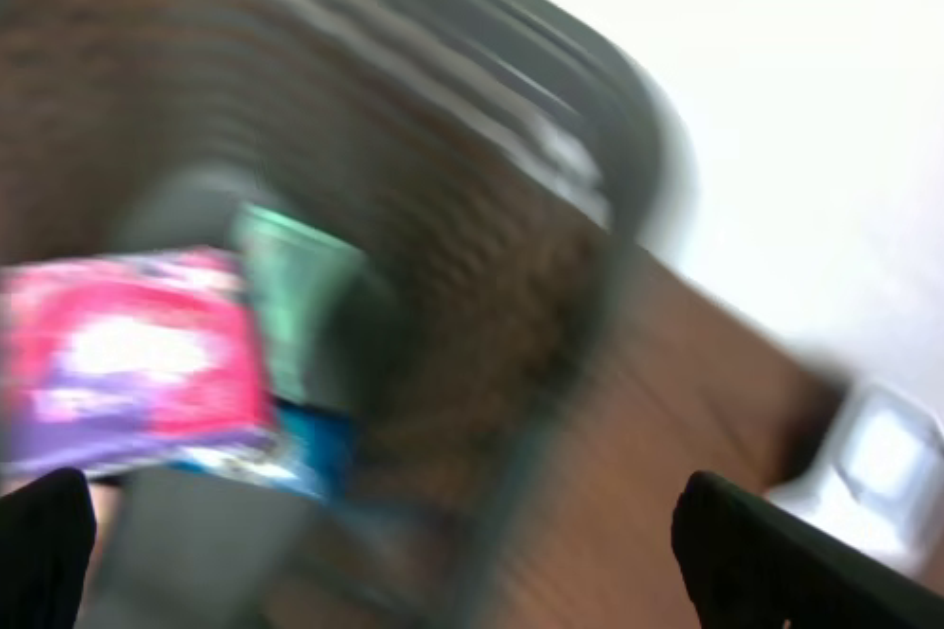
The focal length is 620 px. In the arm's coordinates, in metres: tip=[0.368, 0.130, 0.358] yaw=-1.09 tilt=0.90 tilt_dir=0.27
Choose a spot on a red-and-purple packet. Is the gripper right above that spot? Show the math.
Red-and-purple packet: pixel (129, 357)
Spot straight below the gripper: (239, 545)
Gap right in the picture ≈ -0.074 m
Gap up in the picture ≈ 0.094 m
Picture right, in the arm's axes = (cos(yaw), sin(yaw)) = (cos(-1.09), sin(-1.09)) = (0.462, -0.887)
Picture up, in the arm's axes = (-sin(yaw), cos(yaw)) = (0.887, 0.462)
Move = gap right × picture right + gap up × picture up = -0.074 × (0.462, -0.887) + 0.094 × (0.887, 0.462) = (0.049, 0.109) m
New position = tip + move = (0.368, 0.130) + (0.049, 0.109) = (0.417, 0.239) m
Length of the move = √(0.049² + 0.109²) = 0.120 m
Lined up (within 0.02 m)? 0.120 ≥ 0.02, so no
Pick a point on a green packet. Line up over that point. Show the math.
Green packet: pixel (302, 266)
Spot straight below the gripper: (239, 545)
Gap right in the picture ≈ 0.026 m
Gap up in the picture ≈ 0.190 m
Picture right, in the arm's axes = (cos(yaw), sin(yaw)) = (cos(-1.09), sin(-1.09)) = (0.462, -0.887)
Picture up, in the arm's axes = (-sin(yaw), cos(yaw)) = (0.887, 0.462)
Move = gap right × picture right + gap up × picture up = 0.026 × (0.462, -0.887) + 0.190 × (0.887, 0.462) = (0.181, 0.065) m
New position = tip + move = (0.368, 0.130) + (0.181, 0.065) = (0.549, 0.195) m
Length of the move = √(0.181² + 0.065²) = 0.192 m
Lined up before moving (within 0.02 m)? 0.192 ≥ 0.02, so no
